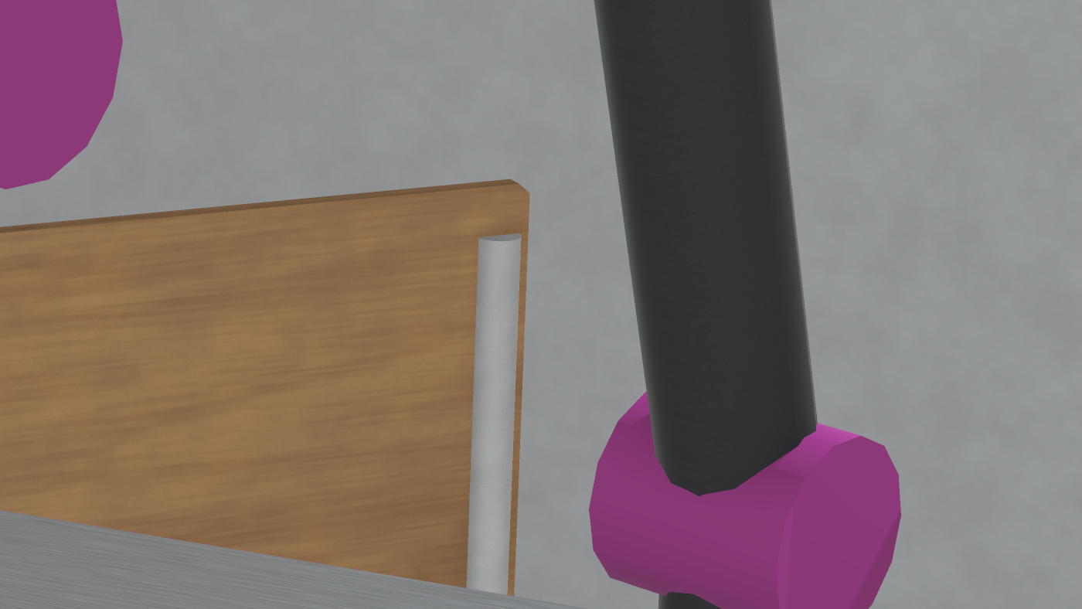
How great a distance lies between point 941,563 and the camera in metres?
3.579

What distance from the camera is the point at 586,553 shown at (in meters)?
3.694

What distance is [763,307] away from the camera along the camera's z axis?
1019 mm

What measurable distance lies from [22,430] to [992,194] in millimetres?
1470

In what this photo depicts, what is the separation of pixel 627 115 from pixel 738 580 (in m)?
0.138

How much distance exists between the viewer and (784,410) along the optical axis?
40.83 inches

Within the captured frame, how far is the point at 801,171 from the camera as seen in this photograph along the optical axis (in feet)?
11.540

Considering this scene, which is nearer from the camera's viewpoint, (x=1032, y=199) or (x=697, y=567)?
(x=697, y=567)

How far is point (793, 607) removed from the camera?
104.3cm

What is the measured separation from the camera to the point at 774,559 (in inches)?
40.63

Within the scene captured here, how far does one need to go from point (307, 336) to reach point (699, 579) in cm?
122.3

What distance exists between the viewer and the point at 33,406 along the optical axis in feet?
7.193

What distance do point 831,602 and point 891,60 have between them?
2434mm

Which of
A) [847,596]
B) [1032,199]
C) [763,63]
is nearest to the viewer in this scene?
[763,63]

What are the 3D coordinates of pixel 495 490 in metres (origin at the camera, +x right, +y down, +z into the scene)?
(-0.028, 0.115, 2.337)

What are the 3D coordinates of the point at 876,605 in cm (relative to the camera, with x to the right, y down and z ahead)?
(32.2, 28.9, 361.2)

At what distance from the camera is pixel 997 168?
345.6 centimetres

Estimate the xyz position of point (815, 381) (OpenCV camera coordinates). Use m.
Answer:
(0.261, 0.073, 3.569)

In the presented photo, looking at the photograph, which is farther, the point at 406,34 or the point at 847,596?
the point at 406,34

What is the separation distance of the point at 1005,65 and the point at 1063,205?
0.458ft

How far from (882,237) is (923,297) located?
6.8 cm

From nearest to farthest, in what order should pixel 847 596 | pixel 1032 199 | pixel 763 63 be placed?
pixel 763 63 < pixel 847 596 < pixel 1032 199

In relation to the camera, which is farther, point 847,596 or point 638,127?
point 847,596
